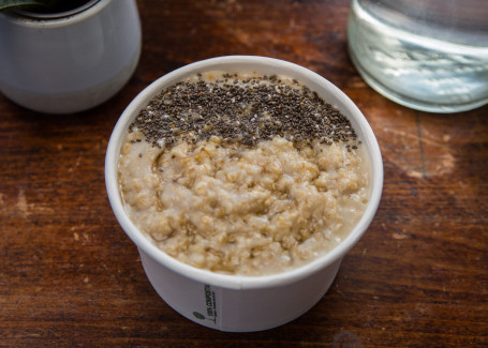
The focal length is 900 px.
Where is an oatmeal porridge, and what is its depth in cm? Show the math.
Location: (242, 172)
Edges: (120, 162), (367, 185)
Size in the image = sqrt((367 - 120)^2 + (185 - 162)^2) = 248 px
True size: about 10.5 cm
Distance = focal length * true size / size in the image = 900 * 10.5 / 248 = 38.1 cm
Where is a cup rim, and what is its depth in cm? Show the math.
Location: (242, 278)
Edges: (105, 165), (382, 184)
Size in the image = sqrt((382 - 105)^2 + (184 - 165)^2) = 278 px
True size: about 11.5 cm
Distance = focal length * true size / size in the image = 900 * 11.5 / 278 = 37.2 cm
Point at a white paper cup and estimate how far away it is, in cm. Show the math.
Location: (240, 289)
Edges: (227, 330), (264, 58)
Size in the image = sqrt((264 - 227)^2 + (330 - 58)^2) = 275 px
True size: about 11.6 cm
Distance = focal length * true size / size in the image = 900 * 11.6 / 275 = 38.0 cm
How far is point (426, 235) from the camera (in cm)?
43.7
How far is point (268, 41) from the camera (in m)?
0.509
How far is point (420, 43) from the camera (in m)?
0.461
